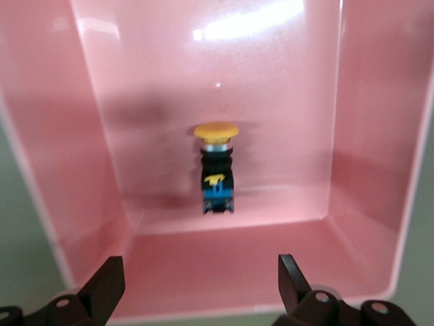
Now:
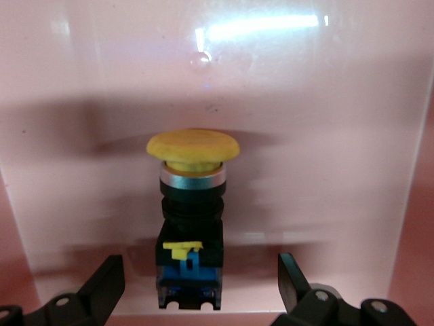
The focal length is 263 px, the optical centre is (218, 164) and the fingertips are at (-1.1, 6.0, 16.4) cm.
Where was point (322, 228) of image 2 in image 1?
[287, 174]
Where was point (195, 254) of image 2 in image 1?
[220, 182]
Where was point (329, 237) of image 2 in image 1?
[292, 179]
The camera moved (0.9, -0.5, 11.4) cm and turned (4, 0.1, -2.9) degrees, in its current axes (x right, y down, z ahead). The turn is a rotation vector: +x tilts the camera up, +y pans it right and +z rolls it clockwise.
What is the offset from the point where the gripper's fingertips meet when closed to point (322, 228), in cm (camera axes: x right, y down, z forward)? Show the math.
In image 1: (287, 174)
Lens distortion: small
Without the rotation = (287, 174) rotated by (-4, -0.1, 2.9) degrees = (286, 196)
Shift in x = 286 - 322 = -36 px
Pixels from centre = 286 - 218 = 68 px
Depth = (focal length · move right - pixels from centre · move ahead) / shift = (263 · 0.9 - 68 · 11.4) / (-36) = (236.7 - 775.2) / (-36) = -538.5 / (-36) = 15.0 cm
Right of the camera = (x - centre x) · depth / focal length = (322 - 218) · 15.0 / 263 = 5.9 cm
Down from the camera = (y - centre y) · depth / focal length = (228 - 164) · 15.0 / 263 = 3.7 cm
Offset = (right, down, depth) - fingertips = (5.9, 3.7, 15.0) - (-1.1, 6.0, 16.4) = (7.0, -2.3, -1.4) cm
Is that point where the fingertips would close? no
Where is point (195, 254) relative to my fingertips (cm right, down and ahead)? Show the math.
In image 1: (220, 182)
Lens distortion: small
Without the rotation = (220, 182) rotated by (-4, -0.1, 2.9) degrees = (218, 201)
Shift in y = 201 - 254 = -53 px
Pixels from centre = 201 - 164 = 37 px
Depth = (focal length · move down - pixels from centre · move ahead) / shift = (263 · (-0.5) - 37 · 11.4) / (-53) = (-131.5 - 421.8) / (-53) = -553.3 / (-53) = 10.4 cm
Right of the camera = (x - centre x) · depth / focal length = (195 - 218) · 10.4 / 263 = -0.9 cm
Down from the camera = (y - centre y) · depth / focal length = (254 - 164) · 10.4 / 263 = 3.6 cm
Offset = (right, down, depth) - fingertips = (-0.9, 3.6, 10.4) - (-1.1, 6.0, 16.4) = (0.2, -2.4, -6.0) cm
Is that point where the fingertips would close? no
